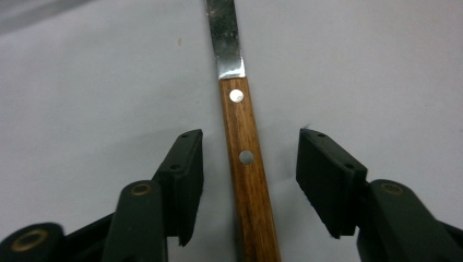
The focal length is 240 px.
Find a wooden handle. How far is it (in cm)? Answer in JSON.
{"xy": [261, 251], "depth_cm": 9.2}
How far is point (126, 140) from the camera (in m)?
0.108
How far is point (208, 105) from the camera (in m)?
0.113
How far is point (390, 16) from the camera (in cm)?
12.7
